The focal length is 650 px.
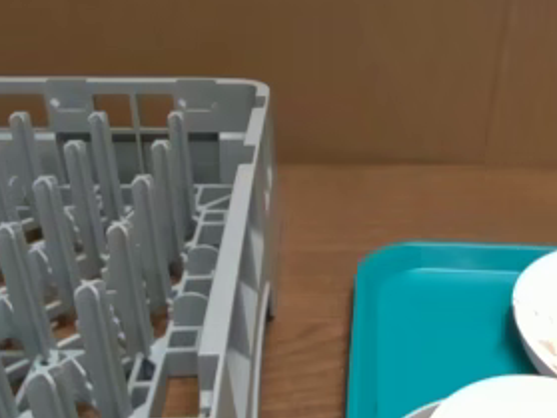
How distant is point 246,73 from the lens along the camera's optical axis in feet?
1.913

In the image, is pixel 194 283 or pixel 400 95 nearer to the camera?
pixel 194 283

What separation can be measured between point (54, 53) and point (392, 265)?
0.348 m

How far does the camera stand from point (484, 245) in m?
0.441

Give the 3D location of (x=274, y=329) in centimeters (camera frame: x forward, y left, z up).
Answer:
(39.4, 0.2, -7.3)

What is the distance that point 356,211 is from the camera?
52.9 centimetres

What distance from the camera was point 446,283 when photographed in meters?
0.426

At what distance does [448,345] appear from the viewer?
14.56 inches

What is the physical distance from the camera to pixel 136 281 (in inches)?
12.81

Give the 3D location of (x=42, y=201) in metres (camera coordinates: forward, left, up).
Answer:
(0.392, 0.133, 0.004)

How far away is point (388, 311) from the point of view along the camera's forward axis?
0.400 m

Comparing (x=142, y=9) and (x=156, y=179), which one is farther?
(x=142, y=9)

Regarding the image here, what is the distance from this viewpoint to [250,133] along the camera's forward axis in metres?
0.396

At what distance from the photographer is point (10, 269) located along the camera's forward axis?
323 millimetres

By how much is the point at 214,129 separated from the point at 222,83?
3.6 centimetres

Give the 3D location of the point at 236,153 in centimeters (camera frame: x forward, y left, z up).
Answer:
(50.5, 3.0, 4.2)

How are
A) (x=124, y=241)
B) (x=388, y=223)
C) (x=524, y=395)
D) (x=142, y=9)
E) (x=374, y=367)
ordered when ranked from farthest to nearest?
1. (x=142, y=9)
2. (x=388, y=223)
3. (x=374, y=367)
4. (x=124, y=241)
5. (x=524, y=395)

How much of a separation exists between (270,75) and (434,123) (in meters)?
0.154

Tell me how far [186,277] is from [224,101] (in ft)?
0.495

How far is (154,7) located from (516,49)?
1.013 ft

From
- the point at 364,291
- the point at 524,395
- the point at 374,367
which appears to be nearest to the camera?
the point at 524,395

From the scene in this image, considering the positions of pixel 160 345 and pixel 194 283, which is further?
pixel 194 283

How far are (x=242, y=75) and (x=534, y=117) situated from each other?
0.880 ft
